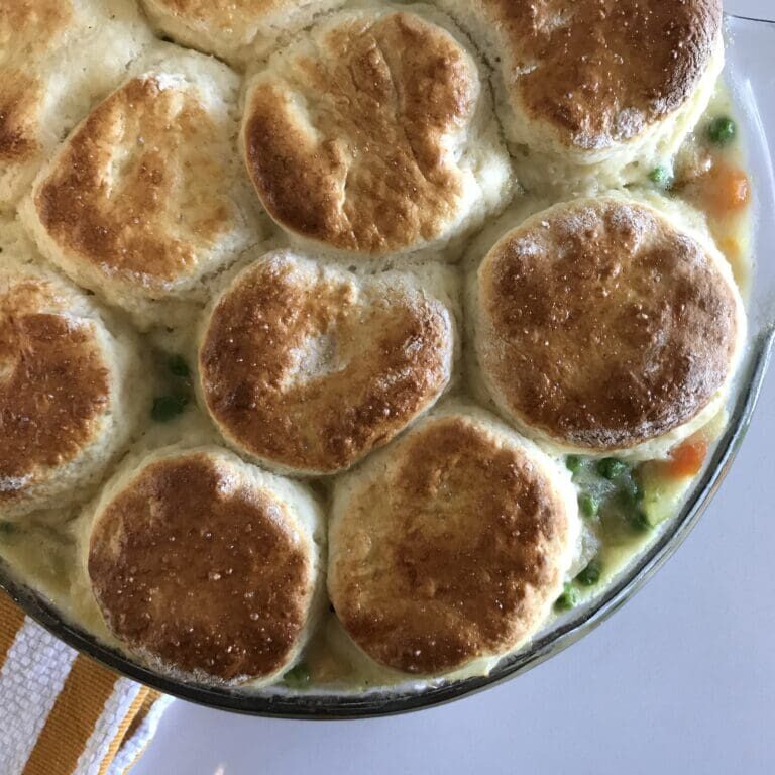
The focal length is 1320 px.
[request] How wide do my fingers need to spread to hold the golden brown biscuit seen at [606, 328]? Give it in inches. Use a full sentence.
[reply] A gripper closing on the golden brown biscuit seen at [606, 328] needs an opening of about 2.7 in.
[request] gripper aperture needed for the diced carrot seen at [726, 190]? Give it in inches. Use a full sentence.
[reply] In reality, the diced carrot seen at [726, 190] is 0.5 in wide.
[request] How far does the diced carrot seen at [726, 190] lie from the point of view of this shot? Give it in inches. Use a full sentence.
[reply] The diced carrot seen at [726, 190] has a depth from the camera of 14.2 in.
